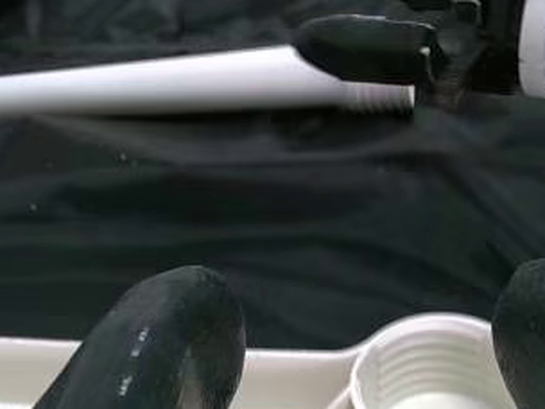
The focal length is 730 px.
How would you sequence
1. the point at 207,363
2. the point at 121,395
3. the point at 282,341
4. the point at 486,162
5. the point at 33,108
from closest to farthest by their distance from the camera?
the point at 121,395 → the point at 207,363 → the point at 282,341 → the point at 486,162 → the point at 33,108

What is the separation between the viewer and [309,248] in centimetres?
31.0

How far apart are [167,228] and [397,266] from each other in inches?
4.25

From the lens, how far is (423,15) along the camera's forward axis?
0.307 m

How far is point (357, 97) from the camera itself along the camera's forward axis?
40.8 cm

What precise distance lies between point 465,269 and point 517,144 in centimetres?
9.5

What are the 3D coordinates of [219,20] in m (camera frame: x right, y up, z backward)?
(-0.038, 0.135, -0.546)

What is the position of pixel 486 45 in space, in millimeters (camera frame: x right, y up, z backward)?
(86, 63, -290)

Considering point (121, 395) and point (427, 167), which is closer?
point (121, 395)

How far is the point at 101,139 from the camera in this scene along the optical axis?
415 millimetres

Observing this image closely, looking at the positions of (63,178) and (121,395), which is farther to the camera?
(63,178)

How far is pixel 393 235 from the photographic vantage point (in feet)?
1.007

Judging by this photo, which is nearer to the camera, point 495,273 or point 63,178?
point 495,273

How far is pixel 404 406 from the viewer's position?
0.702 feet

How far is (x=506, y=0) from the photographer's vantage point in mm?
278

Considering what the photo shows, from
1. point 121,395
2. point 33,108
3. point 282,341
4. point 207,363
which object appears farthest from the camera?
point 33,108

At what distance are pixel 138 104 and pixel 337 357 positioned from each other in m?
0.265

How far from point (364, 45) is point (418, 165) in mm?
78

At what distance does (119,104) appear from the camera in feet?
1.473

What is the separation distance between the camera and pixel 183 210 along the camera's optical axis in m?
0.344

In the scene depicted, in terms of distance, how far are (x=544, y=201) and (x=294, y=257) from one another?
0.110 meters

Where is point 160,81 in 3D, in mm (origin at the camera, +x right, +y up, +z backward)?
(-65, 73, -439)
